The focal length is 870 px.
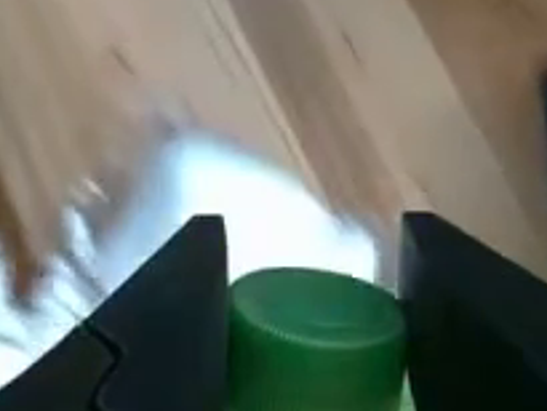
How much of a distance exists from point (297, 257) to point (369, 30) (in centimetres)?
6.4

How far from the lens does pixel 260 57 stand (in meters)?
0.241

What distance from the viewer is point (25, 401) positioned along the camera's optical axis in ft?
0.206

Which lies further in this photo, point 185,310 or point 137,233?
point 137,233

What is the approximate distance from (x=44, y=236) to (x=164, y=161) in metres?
0.047

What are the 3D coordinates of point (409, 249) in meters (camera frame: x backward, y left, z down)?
(-0.097, -0.015, 0.005)

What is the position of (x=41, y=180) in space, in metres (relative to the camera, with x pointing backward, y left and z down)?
(-0.260, 0.070, -0.008)

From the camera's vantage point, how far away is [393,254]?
0.227m

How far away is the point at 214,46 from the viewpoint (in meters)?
0.245

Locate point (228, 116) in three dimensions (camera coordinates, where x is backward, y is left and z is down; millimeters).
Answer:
(-244, 13, -26)

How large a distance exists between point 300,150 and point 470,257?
0.484 feet

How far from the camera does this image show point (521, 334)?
2.93 inches

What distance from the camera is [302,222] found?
22.4 centimetres

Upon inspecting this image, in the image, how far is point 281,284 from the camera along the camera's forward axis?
0.105m

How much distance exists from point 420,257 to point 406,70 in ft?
0.477

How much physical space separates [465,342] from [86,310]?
17.3 cm

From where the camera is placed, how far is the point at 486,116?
0.224m

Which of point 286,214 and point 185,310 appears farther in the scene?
point 286,214

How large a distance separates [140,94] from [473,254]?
0.569 feet

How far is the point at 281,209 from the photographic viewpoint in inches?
8.87
